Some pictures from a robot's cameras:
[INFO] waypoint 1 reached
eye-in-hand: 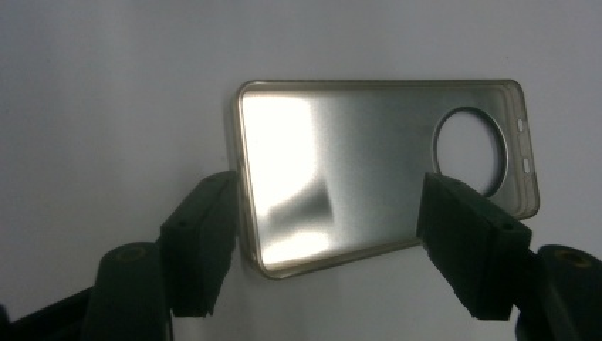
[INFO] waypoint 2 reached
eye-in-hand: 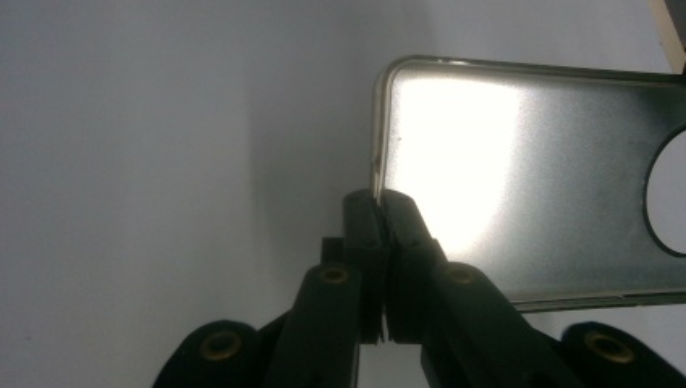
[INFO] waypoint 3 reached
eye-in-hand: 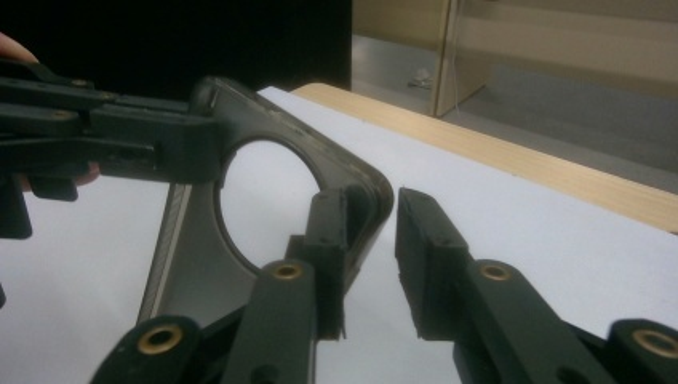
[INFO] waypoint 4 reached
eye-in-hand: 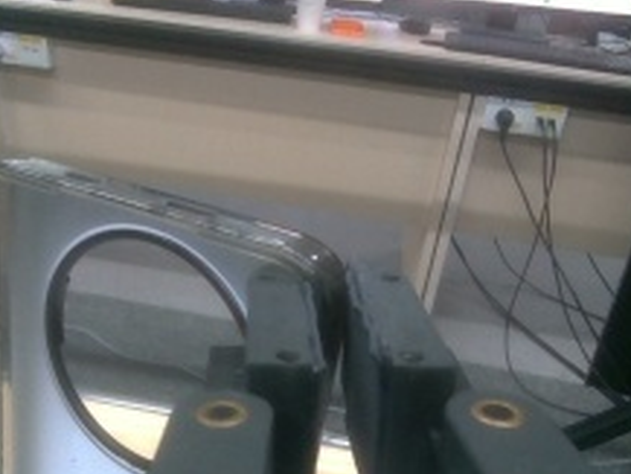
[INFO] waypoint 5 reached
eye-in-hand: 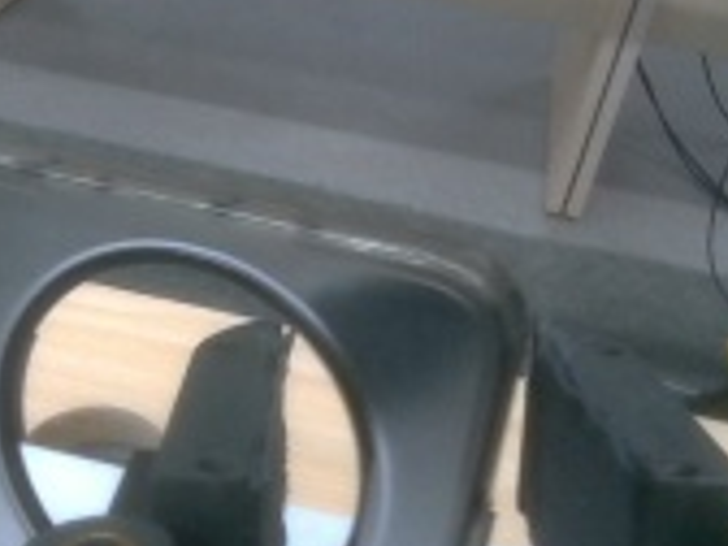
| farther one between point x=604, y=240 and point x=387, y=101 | point x=387, y=101 |
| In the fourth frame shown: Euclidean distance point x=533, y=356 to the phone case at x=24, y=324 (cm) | 169.6 |
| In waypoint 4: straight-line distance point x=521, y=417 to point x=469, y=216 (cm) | 153.3 |
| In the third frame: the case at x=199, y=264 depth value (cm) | 14.7 |
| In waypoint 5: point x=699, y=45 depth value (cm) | 141.2 |
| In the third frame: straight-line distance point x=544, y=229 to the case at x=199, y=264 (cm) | 28.0 |
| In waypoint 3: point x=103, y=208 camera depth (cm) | 34.9 |
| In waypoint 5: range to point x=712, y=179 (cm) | 177.0 |
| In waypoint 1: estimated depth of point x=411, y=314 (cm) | 15.3 |
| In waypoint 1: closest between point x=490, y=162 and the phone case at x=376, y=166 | phone case at x=376, y=166 |
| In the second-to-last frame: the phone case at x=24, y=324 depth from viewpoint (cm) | 15.4 |
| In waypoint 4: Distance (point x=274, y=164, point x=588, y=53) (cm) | 78.2 |
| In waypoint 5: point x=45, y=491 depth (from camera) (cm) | 25.0 |
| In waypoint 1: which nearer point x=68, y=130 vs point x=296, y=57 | point x=68, y=130 |
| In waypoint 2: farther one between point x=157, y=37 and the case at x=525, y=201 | point x=157, y=37 |
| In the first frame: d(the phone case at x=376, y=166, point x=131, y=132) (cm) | 10.7 |
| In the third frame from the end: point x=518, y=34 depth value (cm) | 138.8 |
